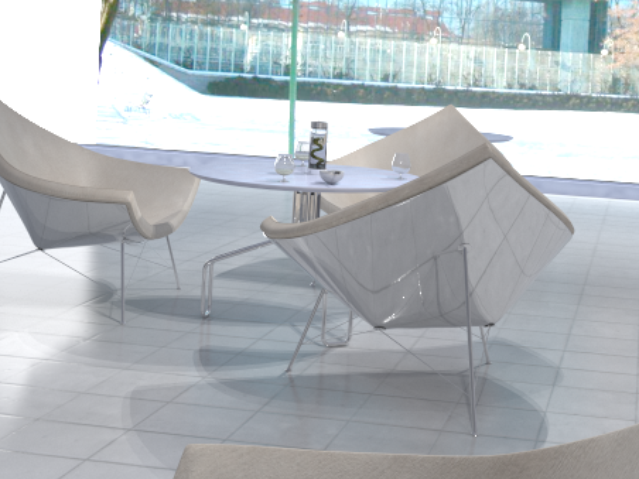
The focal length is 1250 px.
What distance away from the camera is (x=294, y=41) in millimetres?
11148

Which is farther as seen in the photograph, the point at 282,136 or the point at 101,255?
the point at 282,136

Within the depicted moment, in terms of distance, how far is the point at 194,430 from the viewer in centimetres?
327

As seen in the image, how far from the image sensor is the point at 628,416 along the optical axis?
351 cm

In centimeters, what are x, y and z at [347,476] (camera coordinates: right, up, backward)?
(4, -29, -159)

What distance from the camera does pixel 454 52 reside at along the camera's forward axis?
10.8 metres

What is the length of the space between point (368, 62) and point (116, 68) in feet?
7.74

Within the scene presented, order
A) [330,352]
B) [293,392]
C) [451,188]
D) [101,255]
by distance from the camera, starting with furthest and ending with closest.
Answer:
1. [101,255]
2. [330,352]
3. [293,392]
4. [451,188]

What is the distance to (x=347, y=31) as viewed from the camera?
36.1 feet

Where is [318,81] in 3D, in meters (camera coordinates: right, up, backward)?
(-0.01, 1.41, -11.15)

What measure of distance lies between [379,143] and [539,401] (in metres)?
2.19

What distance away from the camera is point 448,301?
349cm

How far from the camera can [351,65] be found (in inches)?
435

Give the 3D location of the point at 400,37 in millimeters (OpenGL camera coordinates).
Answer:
(708, 1772, -10896)

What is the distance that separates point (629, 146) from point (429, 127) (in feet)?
17.7

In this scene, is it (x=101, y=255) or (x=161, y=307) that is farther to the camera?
(x=101, y=255)

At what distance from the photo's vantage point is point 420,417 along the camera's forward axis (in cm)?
343

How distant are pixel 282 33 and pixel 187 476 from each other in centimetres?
979

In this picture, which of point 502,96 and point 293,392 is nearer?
point 293,392

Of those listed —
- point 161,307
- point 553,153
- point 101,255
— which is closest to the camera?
point 161,307

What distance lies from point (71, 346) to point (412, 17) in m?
7.31

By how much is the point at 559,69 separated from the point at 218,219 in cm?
460

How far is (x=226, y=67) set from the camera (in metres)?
11.3
